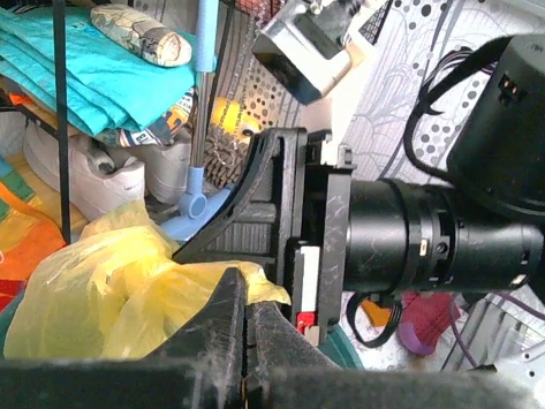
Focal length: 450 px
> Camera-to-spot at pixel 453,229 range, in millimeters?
198 millimetres
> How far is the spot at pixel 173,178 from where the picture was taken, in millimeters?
682 millimetres
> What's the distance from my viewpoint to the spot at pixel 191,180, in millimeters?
663 millimetres
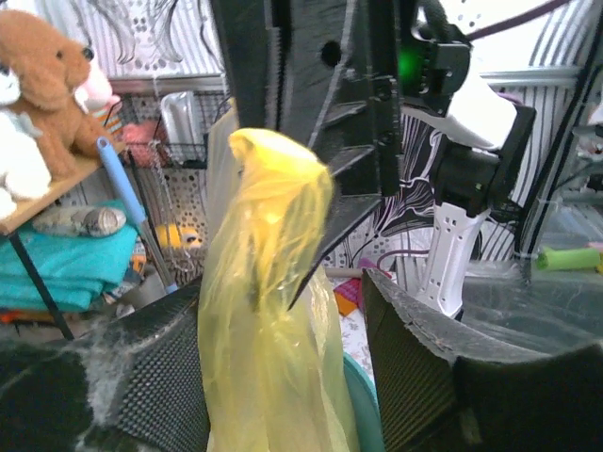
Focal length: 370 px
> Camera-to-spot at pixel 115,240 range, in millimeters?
604 millimetres
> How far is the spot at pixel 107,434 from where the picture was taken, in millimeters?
62 millimetres
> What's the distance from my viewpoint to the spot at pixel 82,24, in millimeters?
764 millimetres
